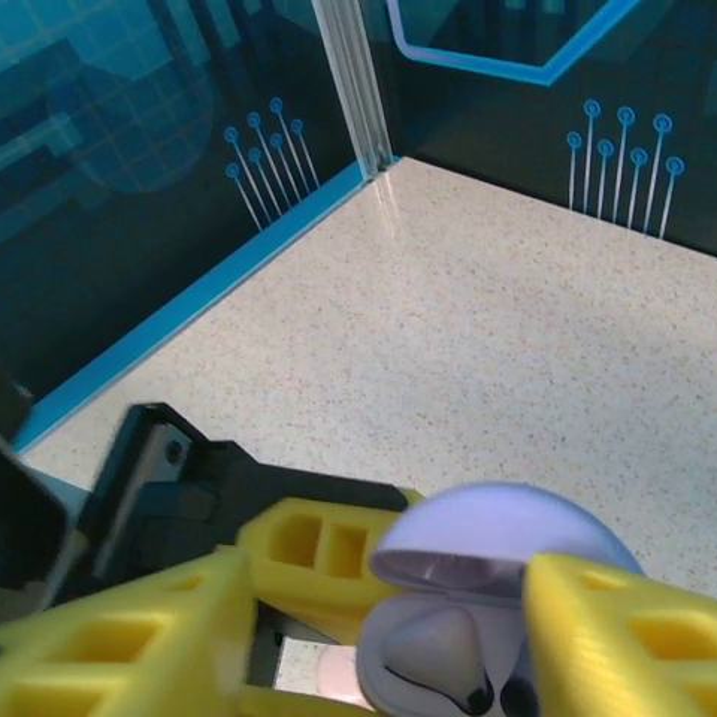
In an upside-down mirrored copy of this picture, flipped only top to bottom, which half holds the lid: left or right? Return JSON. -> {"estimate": "right"}
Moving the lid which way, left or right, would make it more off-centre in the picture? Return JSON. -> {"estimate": "right"}
